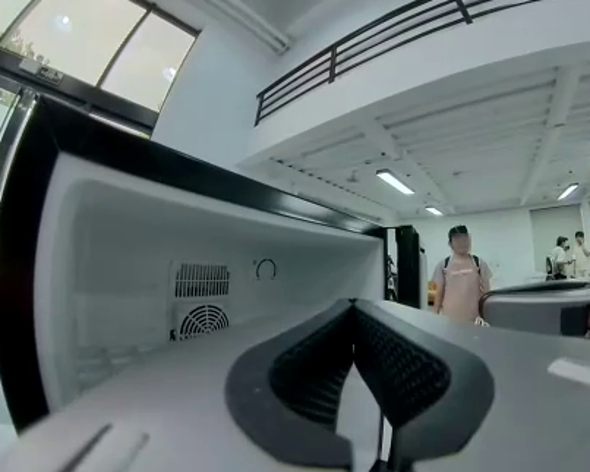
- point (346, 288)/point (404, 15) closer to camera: point (346, 288)
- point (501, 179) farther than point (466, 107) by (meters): 1.27
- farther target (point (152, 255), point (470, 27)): point (470, 27)
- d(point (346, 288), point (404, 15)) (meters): 2.77
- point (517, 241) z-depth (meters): 3.92
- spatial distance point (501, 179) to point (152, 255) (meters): 4.68
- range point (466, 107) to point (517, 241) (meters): 4.88
